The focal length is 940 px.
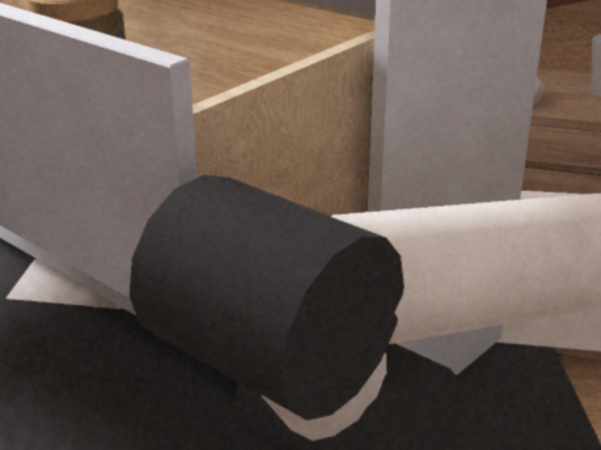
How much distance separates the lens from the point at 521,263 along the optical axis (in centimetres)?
45.6

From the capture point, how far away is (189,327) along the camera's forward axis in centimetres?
38.9

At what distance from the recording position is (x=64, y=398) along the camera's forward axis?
0.705 metres

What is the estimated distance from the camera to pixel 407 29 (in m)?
0.529

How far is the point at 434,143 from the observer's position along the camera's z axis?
591mm

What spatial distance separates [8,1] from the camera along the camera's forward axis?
0.811 m

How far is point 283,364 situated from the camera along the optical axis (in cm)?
35.9
